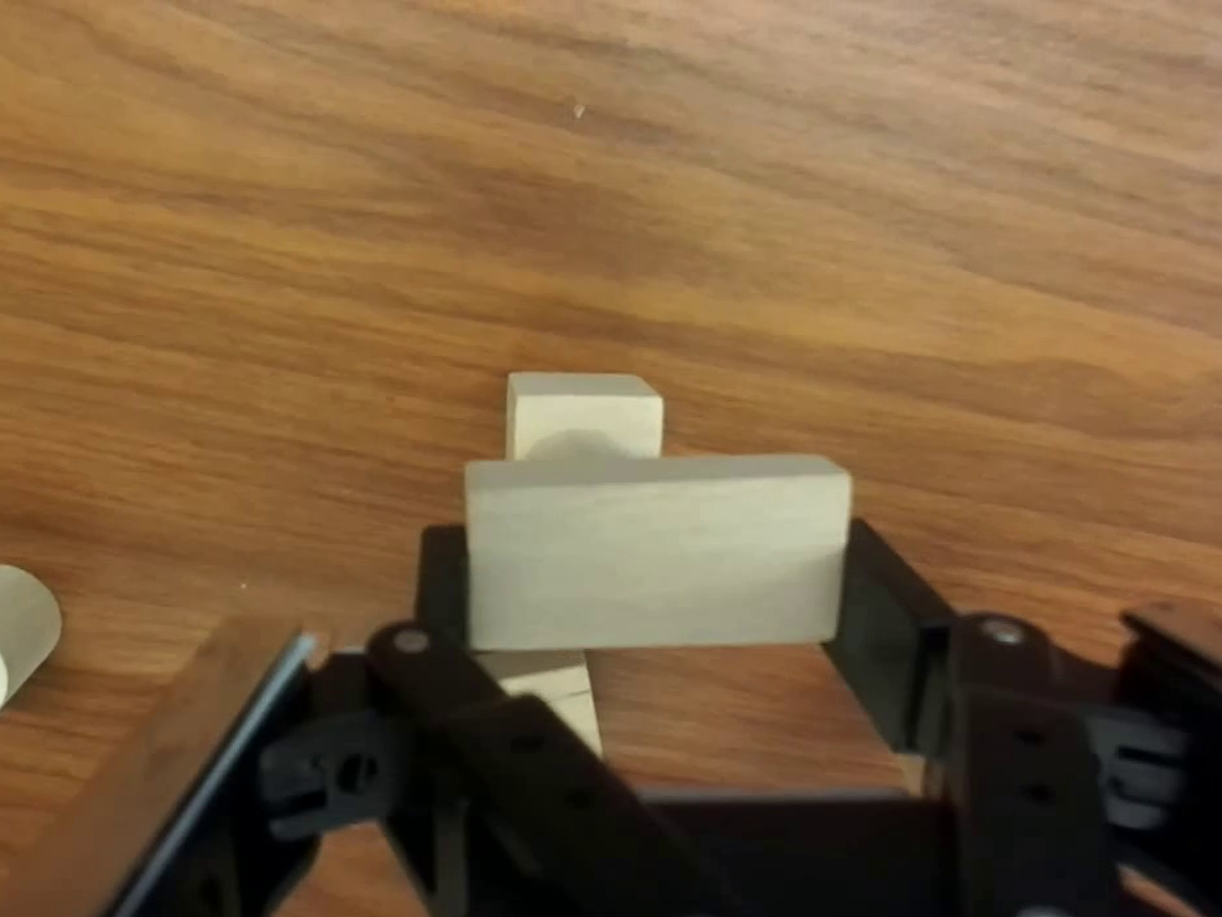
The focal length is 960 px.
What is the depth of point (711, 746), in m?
0.266
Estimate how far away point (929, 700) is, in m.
0.129
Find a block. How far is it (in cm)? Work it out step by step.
Position in the image: (674, 551)
Edge pixels: (470, 556), (844, 547)
Span in the image = √((844 − 470)² + (556 − 547)²) = 374 px
Real span ≈ 5.9 cm
Distance = focal length × real span / span in the image = 960 × 5.9 / 374 = 15.1 cm
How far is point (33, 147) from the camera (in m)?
0.213
